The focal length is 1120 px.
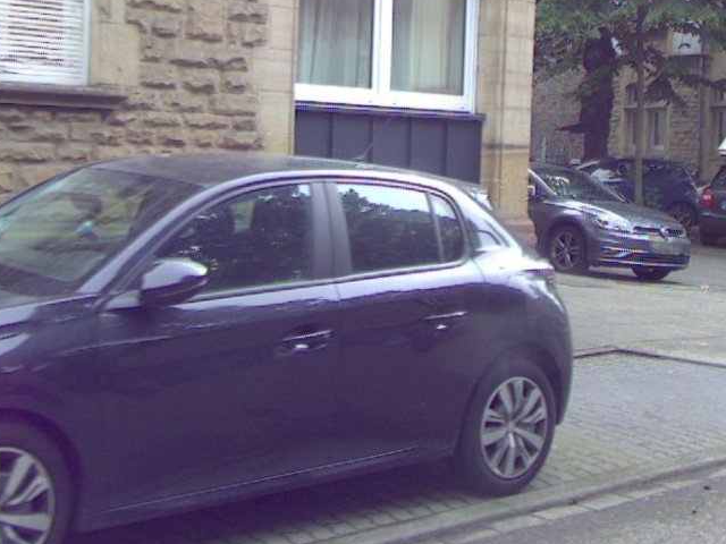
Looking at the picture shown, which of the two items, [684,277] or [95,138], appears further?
[684,277]

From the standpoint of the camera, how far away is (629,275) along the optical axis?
13.7 metres

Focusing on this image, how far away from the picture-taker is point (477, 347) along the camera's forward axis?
520cm

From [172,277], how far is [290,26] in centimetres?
562

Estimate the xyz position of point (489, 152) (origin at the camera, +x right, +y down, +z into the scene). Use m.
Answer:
(1.10, -1.04, 10.17)

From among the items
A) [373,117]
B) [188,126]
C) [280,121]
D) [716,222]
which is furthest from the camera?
[716,222]

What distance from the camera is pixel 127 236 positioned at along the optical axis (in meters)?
4.04

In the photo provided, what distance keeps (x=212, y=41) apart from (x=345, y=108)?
1545 millimetres

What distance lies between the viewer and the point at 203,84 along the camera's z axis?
792cm

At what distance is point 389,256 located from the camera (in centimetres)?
489

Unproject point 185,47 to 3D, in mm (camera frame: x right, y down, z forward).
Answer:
(-1269, -1538, 7771)

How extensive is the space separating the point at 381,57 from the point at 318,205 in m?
5.55

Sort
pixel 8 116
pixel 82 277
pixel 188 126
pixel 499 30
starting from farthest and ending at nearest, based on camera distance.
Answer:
1. pixel 499 30
2. pixel 188 126
3. pixel 8 116
4. pixel 82 277

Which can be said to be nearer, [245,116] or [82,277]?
[82,277]

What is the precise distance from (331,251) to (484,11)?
5970 mm

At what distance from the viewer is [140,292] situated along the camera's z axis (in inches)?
152

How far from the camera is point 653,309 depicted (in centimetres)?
1064

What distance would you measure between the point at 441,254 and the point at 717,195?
16.4 m

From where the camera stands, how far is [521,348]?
541 cm

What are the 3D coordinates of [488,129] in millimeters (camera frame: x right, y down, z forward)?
(1096, -1226, 10150)

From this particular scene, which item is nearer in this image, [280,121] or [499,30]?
[280,121]

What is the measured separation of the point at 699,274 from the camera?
14.9 meters

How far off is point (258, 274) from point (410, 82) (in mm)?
5664
